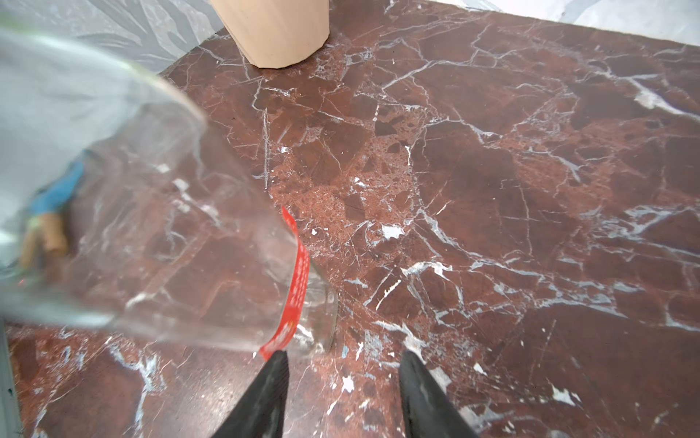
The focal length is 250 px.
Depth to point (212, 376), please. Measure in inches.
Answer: Approximately 8.3 in
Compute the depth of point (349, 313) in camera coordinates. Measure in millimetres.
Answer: Approximately 213 mm
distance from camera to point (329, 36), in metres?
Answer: Approximately 0.427 m
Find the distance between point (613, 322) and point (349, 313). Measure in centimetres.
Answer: Approximately 19.2 cm
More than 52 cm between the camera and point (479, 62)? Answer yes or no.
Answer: No
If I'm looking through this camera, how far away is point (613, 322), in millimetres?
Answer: Approximately 176 mm
